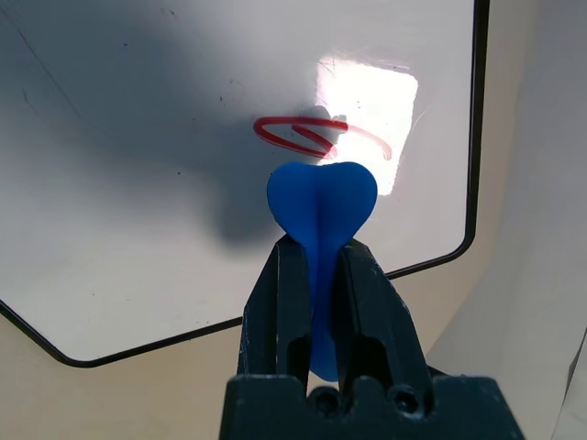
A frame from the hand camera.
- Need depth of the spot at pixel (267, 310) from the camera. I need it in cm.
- 8.4 centimetres.
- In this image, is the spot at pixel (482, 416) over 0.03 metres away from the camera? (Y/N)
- Y.
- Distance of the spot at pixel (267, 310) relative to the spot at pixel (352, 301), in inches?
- 0.8 inches.
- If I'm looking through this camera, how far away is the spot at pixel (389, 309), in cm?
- 8.5 centimetres.
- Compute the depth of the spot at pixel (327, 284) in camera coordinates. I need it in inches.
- 4.2 inches.
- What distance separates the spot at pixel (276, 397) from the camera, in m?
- 0.059 metres.
